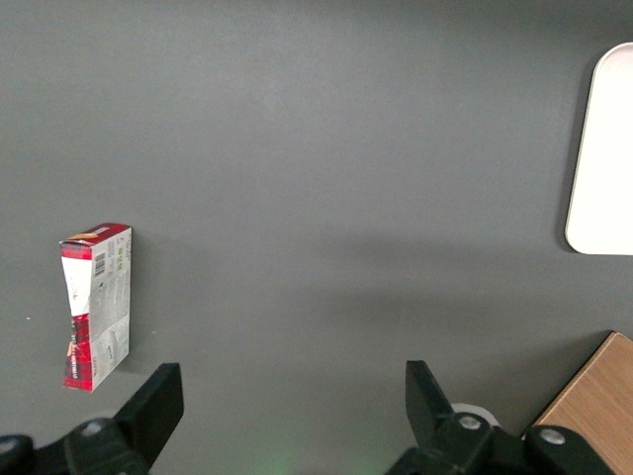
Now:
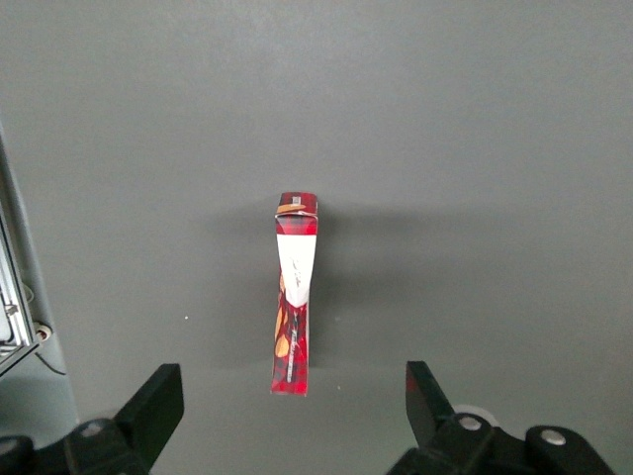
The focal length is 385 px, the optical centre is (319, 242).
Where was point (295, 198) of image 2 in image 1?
[102, 228]
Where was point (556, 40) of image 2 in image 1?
[313, 122]
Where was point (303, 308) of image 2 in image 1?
[82, 317]
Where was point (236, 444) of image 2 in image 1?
hidden
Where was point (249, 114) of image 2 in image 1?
[76, 157]
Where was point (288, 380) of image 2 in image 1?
[74, 377]
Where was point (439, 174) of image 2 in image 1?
[229, 219]
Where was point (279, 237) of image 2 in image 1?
[63, 259]
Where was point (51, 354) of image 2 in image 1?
out of view
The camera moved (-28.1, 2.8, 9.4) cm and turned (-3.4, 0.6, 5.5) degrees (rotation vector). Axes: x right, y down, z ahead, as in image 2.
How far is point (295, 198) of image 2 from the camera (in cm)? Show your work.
Same point in image 1: (102, 228)
Lens distortion: small
With the camera's turn undone = (102, 228) rotated by (3.4, -0.6, -5.5) degrees = (95, 226)
Disparity in x = 95 − 295 = -200 px
Pixels from centre = 95 − 319 = -224 px
Depth = (focal length × move right − pixels from centre × move ahead) / disparity = (385 × (-28.1) − (-224) × 9.4) / (-200) = (-10818.5 − (-2105.6)) / (-200) = -8712.9 / (-200) = 43.6 cm
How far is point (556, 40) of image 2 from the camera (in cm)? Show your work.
Same point in image 1: (313, 122)
Lens distortion: small
With the camera's turn undone = (313, 122) rotated by (3.4, -0.6, -5.5) degrees = (296, 98)
Disparity in x = 296 − 556 = -260 px
Pixels from centre = 296 − 319 = -23 px
Depth = (focal length × move right − pixels from centre × move ahead) / disparity = (385 × (-28.1) − (-23) × 9.4) / (-260) = (-10818.5 − (-216.2)) / (-260) = -10602.3 / (-260) = 40.8 cm
